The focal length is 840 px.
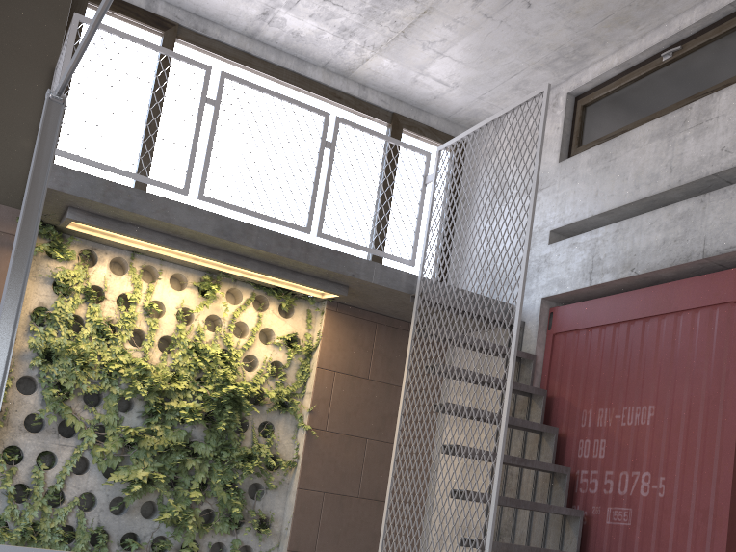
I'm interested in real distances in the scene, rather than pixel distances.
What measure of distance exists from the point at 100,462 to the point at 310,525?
1702 millimetres

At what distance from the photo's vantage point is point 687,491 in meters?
4.98

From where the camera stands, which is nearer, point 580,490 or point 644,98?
point 580,490

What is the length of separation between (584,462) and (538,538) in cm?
64

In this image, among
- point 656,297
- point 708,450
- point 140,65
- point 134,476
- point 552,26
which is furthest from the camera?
point 140,65

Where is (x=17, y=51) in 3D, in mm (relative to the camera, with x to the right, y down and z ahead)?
(-2479, -1563, 6425)

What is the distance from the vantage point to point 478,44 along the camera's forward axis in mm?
6953

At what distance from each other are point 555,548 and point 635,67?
3638mm

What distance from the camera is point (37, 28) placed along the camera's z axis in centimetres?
652

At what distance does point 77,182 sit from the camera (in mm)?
5563

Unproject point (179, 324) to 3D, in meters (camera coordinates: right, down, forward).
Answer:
(-1.47, 0.38, 6.70)

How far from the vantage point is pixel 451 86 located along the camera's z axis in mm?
7627

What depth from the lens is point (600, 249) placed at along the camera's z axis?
6202 millimetres

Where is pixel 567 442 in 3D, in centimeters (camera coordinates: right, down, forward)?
(148, 122, 608)

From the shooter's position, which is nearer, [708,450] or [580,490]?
[708,450]

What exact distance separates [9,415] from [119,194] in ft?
5.92

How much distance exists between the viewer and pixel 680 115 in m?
5.85

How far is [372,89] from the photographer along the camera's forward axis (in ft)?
25.9

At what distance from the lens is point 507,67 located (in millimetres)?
7198

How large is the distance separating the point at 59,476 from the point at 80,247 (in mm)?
1696

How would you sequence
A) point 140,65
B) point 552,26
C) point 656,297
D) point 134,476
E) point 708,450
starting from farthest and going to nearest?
point 140,65 > point 552,26 > point 134,476 > point 656,297 > point 708,450

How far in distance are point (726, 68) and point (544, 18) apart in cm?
140
